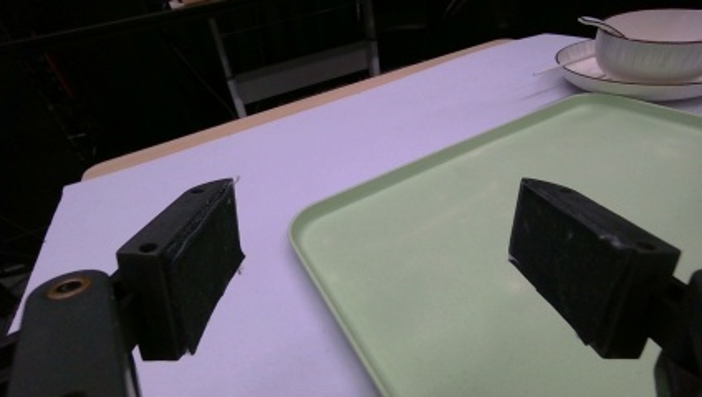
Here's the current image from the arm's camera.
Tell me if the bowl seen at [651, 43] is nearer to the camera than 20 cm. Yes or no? No
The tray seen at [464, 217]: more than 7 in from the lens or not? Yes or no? Yes
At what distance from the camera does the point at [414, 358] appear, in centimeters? Around 19.3 cm
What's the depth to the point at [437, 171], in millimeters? Around 333 mm
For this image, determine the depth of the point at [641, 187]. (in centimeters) Around 27.7 cm
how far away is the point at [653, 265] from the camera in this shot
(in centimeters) Around 7.0 cm
